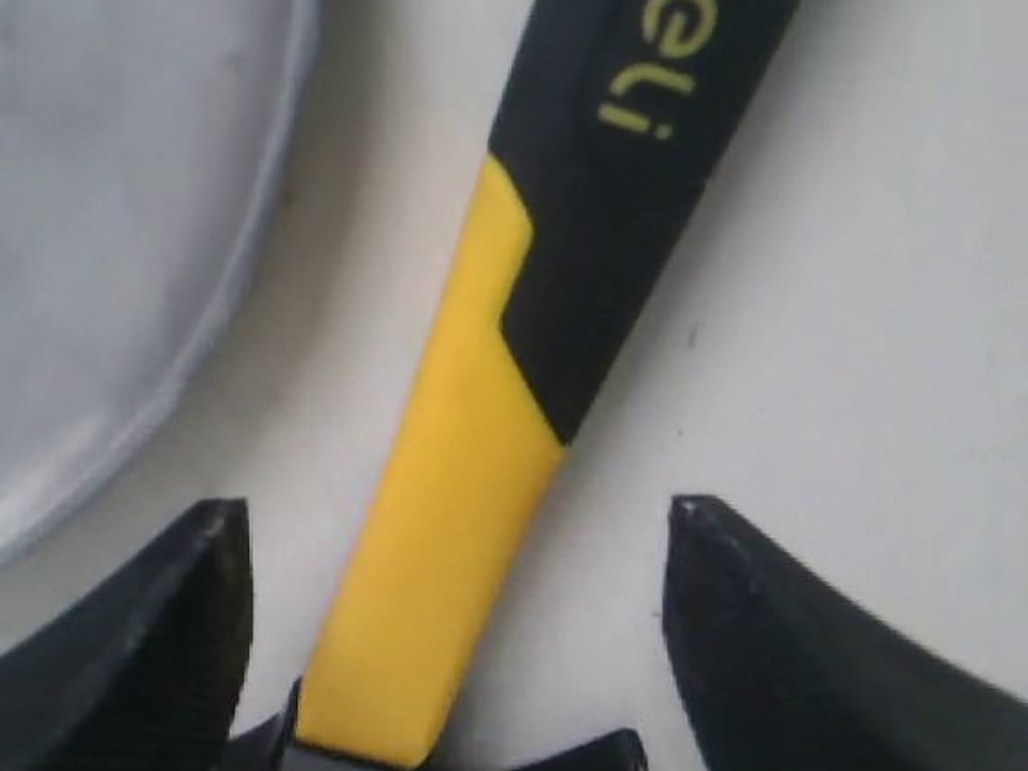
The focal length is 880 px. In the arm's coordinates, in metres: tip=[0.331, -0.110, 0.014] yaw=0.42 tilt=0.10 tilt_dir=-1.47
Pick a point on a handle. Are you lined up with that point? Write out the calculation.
Handle: pixel (456, 456)
Spot straight below the gripper: (465, 479)
Offset right in the image ≈ -0.002 m
Offset up in the image ≈ 0.004 m
Image right, in the arm's axes = (cos(yaw), sin(yaw)) = (cos(0.42), sin(0.42)) = (0.913, 0.408)
Image up, in the arm's axes = (-sin(yaw), cos(yaw)) = (-0.408, 0.913)
Move = offset right × image right + offset up × image up = -0.002 × (0.913, 0.408) + 0.004 × (-0.408, 0.913) = (-0.003, 0.003) m
Goal = tip + move = (0.331, -0.110) + (-0.003, 0.003) = (0.328, -0.107) m
Length of the move = √((-0.003)² + 0.003²) = 0.004 m
Lined up (within 0.02 m)? 0.004 < 0.02, so yes
